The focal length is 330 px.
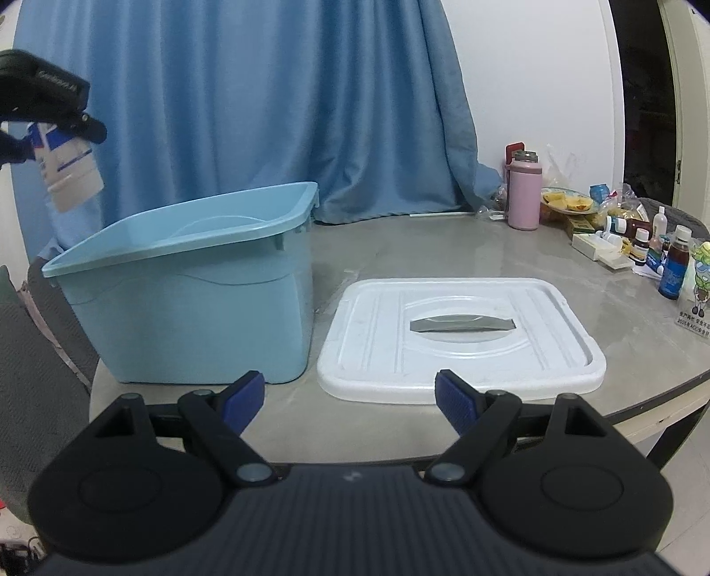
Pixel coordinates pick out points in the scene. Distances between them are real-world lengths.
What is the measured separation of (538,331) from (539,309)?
54 mm

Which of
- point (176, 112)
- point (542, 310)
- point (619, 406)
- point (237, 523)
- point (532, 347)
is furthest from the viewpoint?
point (176, 112)

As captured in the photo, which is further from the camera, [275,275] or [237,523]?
[275,275]

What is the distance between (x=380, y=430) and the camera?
273 millimetres

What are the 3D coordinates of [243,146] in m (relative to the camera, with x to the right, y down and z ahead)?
(-0.294, -0.406, 0.783)

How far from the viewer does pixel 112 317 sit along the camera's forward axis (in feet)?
0.912

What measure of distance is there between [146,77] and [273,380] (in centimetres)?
95.1

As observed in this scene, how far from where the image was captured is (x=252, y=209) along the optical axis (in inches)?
17.03

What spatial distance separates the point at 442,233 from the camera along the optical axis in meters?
0.728

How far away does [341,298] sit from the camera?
49.3 centimetres

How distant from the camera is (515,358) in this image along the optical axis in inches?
12.33

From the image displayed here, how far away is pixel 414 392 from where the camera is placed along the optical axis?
293 millimetres

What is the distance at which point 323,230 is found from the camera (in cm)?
82.3

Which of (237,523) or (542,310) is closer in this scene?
(237,523)

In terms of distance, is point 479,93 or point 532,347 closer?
point 532,347

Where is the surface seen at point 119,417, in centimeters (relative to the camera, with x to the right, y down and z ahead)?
(-6.5, 3.3, 7.0)

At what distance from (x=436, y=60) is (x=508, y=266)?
1.874 feet

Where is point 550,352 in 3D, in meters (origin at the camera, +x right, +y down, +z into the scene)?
(0.216, 0.060, 0.312)

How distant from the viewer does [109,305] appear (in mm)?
269

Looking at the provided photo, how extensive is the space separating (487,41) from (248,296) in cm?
98.9

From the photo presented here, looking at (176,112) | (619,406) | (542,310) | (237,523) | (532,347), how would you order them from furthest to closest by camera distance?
(176,112) → (542,310) → (532,347) → (619,406) → (237,523)

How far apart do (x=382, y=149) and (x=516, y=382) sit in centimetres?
72.1

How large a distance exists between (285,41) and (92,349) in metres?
0.966
